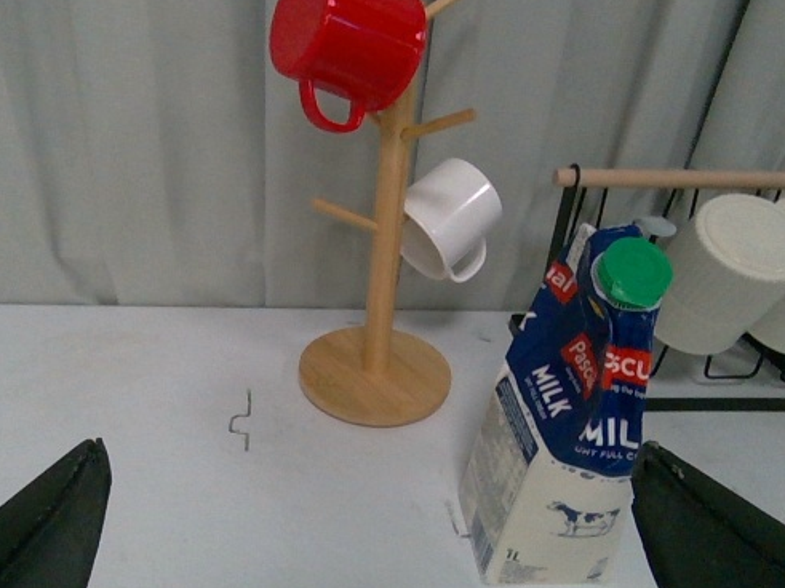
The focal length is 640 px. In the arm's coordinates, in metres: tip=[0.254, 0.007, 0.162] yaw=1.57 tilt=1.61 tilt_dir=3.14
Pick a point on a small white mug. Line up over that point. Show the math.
Small white mug: pixel (451, 206)
Going straight down, the gripper lands: below the picture
Offset right in the picture ≈ 0.104 m
Offset up in the picture ≈ 0.356 m
Picture right, in the arm's axes = (cos(yaw), sin(yaw)) = (cos(1.57), sin(1.57)) = (0.001, 1.000)
Picture up, in the arm's axes = (-sin(yaw), cos(yaw)) = (-1.000, 0.001)
Move = offset right · picture right + offset up · picture up = 0.104 · (0.001, 1.000) + 0.356 · (-1.000, 0.001) = (-0.356, 0.104) m
Target = tip + move = (0.254, 0.007) + (-0.356, 0.104) = (-0.102, 0.111) m
Distance to move = √((-0.356)² + 0.104²) = 0.371 m
Lined up before moving (within 0.02 m)? 0.371 ≥ 0.02, so no
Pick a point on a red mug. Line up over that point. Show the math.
Red mug: pixel (349, 34)
Going straight down, the gripper lands: below the picture
Offset right in the picture ≈ 0.018 m
Offset up in the picture ≈ 0.293 m
Picture right, in the arm's axes = (cos(yaw), sin(yaw)) = (cos(1.57), sin(1.57)) = (0.001, 1.000)
Picture up, in the arm's axes = (-sin(yaw), cos(yaw)) = (-1.000, 0.001)
Move = offset right · picture right + offset up · picture up = 0.018 · (0.001, 1.000) + 0.293 · (-1.000, 0.001) = (-0.293, 0.018) m
Target = tip + move = (0.254, 0.007) + (-0.293, 0.018) = (-0.039, 0.025) m
Distance to move = √((-0.293)² + 0.018²) = 0.294 m
Lined up before moving (within 0.02 m)? 0.294 ≥ 0.02, so no
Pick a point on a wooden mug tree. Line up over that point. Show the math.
Wooden mug tree: pixel (373, 374)
Going straight down, the gripper lands: below the picture
Offset right in the picture ≈ 0.061 m
Offset up in the picture ≈ 0.353 m
Picture right, in the arm's axes = (cos(yaw), sin(yaw)) = (cos(1.57), sin(1.57)) = (0.001, 1.000)
Picture up, in the arm's axes = (-sin(yaw), cos(yaw)) = (-1.000, 0.001)
Move = offset right · picture right + offset up · picture up = 0.061 · (0.001, 1.000) + 0.353 · (-1.000, 0.001) = (-0.353, 0.061) m
Target = tip + move = (0.254, 0.007) + (-0.353, 0.061) = (-0.099, 0.068) m
Distance to move = √((-0.353)² + 0.061²) = 0.358 m
Lined up before moving (within 0.02 m)? 0.358 ≥ 0.02, so no
